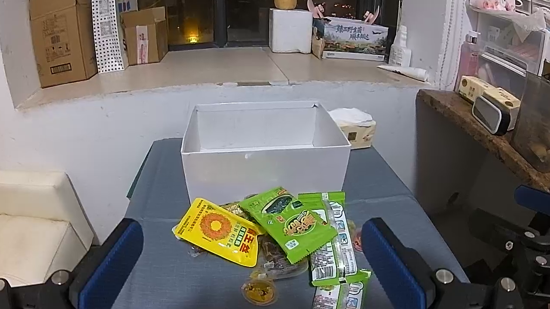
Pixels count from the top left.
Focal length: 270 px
Query: what's the camera-frame offset from the open white box at pixel (264,164) to the yellow sunflower-seed packet at pixel (218,237) (left/right, up/down, forward/back)? (in cm) Use signs: + is right and up and forward. Answer in JSON.
Result: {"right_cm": -7.1, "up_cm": -10.7, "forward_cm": -5.4}
Query: In the wrist camera's frame, what's the left/right, up/down and forward/back translation from the green seed packet at pixel (288,224) to the open white box at pixel (264,164)? (in cm) Positive means right and up and forward. Answer in JSON.
Result: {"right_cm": -3.0, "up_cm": 8.1, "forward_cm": 7.1}
